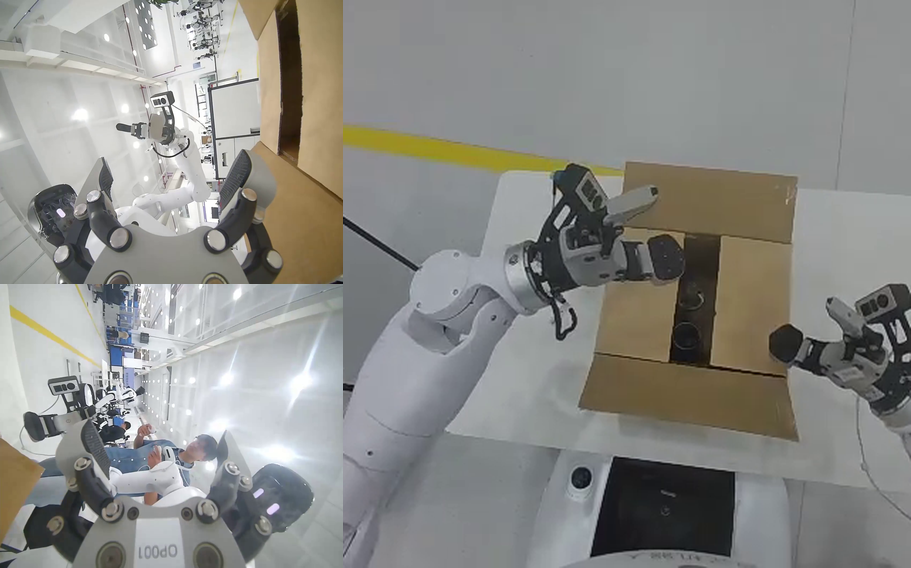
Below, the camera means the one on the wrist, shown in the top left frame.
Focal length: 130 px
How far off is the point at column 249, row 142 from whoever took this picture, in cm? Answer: about 89.8 centimetres
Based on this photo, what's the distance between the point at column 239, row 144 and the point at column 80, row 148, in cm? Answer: about 467.1 centimetres
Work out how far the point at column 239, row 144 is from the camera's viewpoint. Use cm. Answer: about 92.4 centimetres
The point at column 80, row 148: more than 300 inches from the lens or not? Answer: no
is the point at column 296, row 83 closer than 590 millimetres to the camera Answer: yes
